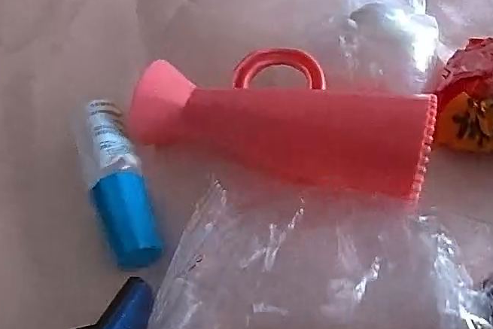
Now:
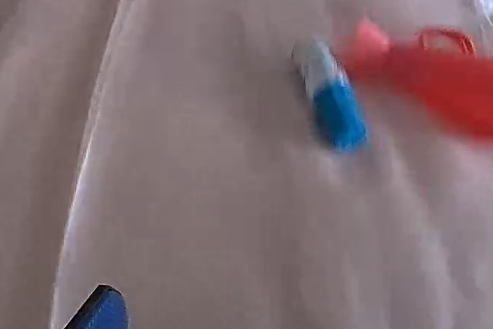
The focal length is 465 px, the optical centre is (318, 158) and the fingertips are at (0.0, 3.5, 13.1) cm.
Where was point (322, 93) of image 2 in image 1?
[93, 191]
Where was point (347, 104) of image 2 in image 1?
[123, 205]
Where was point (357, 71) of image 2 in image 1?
[151, 141]
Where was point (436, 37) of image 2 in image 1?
[266, 66]
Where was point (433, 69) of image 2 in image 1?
[260, 121]
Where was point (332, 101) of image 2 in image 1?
[104, 203]
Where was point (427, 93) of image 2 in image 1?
[258, 160]
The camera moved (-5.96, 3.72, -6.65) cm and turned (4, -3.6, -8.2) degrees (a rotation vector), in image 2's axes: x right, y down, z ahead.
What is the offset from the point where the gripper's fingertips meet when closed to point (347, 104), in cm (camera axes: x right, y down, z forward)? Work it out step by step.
Same point in image 1: (123, 205)
Lens distortion: noticeable, but triangulation still works here
Corrected for the turn = (123, 205) rotated by (-4, 3.6, 8.2) degrees = (148, 211)
Shift in x = 148 - 347 = -199 px
Pixels from centre = 148 - 318 = -170 px
Depth = (focal length * move right - pixels from centre * move ahead) / shift = (465 * (-5.96) - (-170) * (-6.65)) / (-199) = (-2771.4 - 1130.5) / (-199) = -3901.9 / (-199) = 19.6 cm
Right of the camera = (x - centre x) * depth / focal length = (347 - 318) * 19.6 / 465 = 1.2 cm
Down from the camera = (y - centre y) * depth / focal length = (104 - 158) * 19.6 / 465 = -2.3 cm
From the fingertips = (right, down, depth) - fingertips = (1.2, -2.3, 19.6) - (0.0, 3.5, 13.1) = (1.2, -5.8, 6.5) cm
Between the fingers? no
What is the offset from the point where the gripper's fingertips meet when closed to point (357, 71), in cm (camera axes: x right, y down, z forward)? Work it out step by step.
Same point in image 1: (151, 141)
Lens distortion: small
Corrected for the turn = (151, 141) rotated by (-4, 3.6, 8.2) degrees = (185, 152)
Shift in x = 185 - 357 = -172 px
Pixels from centre = 185 - 318 = -133 px
Depth = (focal length * move right - pixels from centre * move ahead) / shift = (465 * (-5.96) - (-133) * (-6.65)) / (-172) = (-2771.4 - 884.45) / (-172) = -3655.85 / (-172) = 21.3 cm
Right of the camera = (x - centre x) * depth / focal length = (357 - 318) * 21.3 / 465 = 1.8 cm
Down from the camera = (y - centre y) * depth / focal length = (71 - 158) * 21.3 / 465 = -4.0 cm
From the fingertips = (right, down, depth) - fingertips = (1.8, -4.0, 21.3) - (0.0, 3.5, 13.1) = (1.8, -7.5, 8.2) cm
Between the fingers? no
